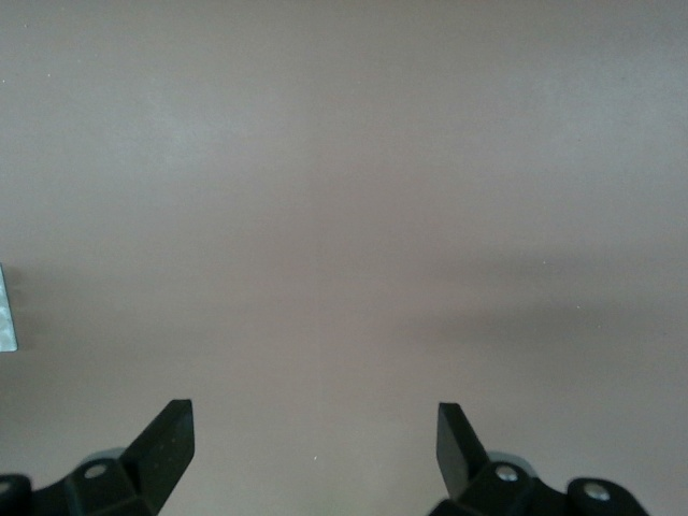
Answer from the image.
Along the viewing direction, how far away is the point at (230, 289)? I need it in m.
The point at (230, 289) has a depth from the camera of 0.565m.
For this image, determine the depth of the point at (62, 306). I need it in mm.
The depth of the point at (62, 306) is 577mm.
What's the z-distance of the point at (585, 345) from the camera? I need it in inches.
Seen from the camera, the point at (585, 345) lies at a depth of 22.2in.
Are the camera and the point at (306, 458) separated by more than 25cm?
Yes
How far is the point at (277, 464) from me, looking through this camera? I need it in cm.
The point at (277, 464) has a depth from the camera of 61.6cm.
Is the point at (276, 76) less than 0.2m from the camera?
No
